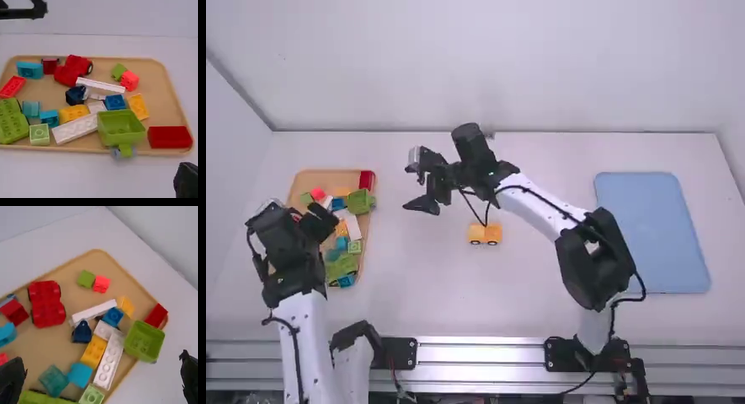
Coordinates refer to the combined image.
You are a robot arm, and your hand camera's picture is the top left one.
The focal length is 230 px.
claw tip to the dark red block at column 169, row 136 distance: 33 centimetres
